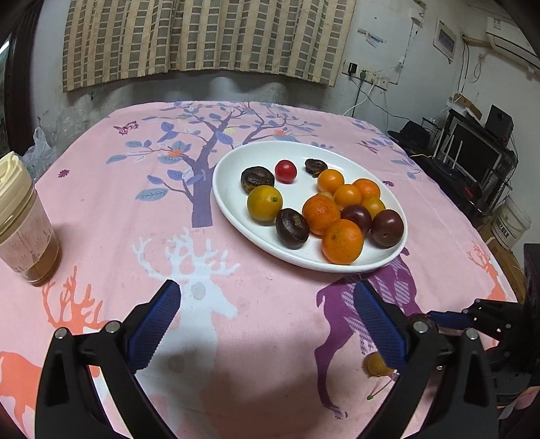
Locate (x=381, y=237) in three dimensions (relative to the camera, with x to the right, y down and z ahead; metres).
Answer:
(0.122, 0.019, 0.211)

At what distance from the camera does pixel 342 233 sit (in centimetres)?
18.2

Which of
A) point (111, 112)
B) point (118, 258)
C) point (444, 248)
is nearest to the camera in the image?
point (118, 258)

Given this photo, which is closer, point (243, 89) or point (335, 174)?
point (335, 174)

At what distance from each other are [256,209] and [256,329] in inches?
4.37

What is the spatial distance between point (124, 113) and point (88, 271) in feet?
1.636

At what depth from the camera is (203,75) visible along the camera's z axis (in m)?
0.816

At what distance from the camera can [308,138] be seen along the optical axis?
453 mm

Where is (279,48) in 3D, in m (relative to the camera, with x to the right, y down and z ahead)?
(0.049, -0.810, 0.772)

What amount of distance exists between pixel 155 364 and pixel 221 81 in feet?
3.572

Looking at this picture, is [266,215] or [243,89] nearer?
[266,215]

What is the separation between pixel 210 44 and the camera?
0.642m

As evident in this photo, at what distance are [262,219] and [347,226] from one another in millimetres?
83

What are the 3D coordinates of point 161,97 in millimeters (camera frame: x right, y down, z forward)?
(-535, -609, 833)

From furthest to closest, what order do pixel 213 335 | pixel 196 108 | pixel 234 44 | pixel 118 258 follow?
pixel 234 44 → pixel 196 108 → pixel 118 258 → pixel 213 335

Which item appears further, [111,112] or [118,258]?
[111,112]

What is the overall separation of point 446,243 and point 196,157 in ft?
1.455

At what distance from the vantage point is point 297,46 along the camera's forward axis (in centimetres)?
68.5

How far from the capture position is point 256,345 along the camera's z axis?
14.2 centimetres

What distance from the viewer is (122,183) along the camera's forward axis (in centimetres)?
24.3

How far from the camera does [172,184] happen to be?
26.3 centimetres

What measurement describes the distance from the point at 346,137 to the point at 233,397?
595 millimetres

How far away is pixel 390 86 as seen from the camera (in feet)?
3.209
